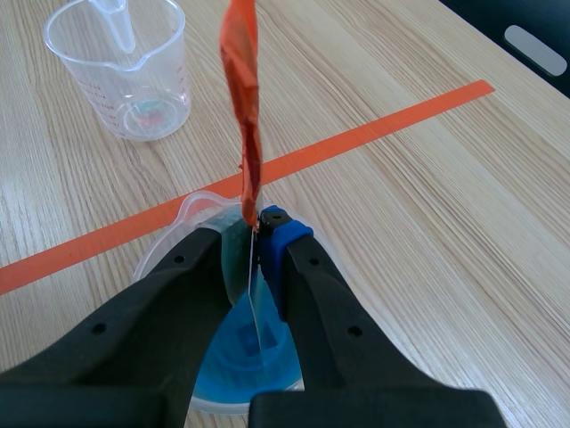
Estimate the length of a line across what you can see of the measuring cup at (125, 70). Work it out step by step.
Actual span ≈ 7.7 cm
Endpoints: (69, 70), (185, 70)
Apparent span = 185 − 69 = 116 px
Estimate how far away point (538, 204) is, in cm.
28.9
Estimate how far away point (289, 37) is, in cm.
38.9
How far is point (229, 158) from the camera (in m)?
0.299
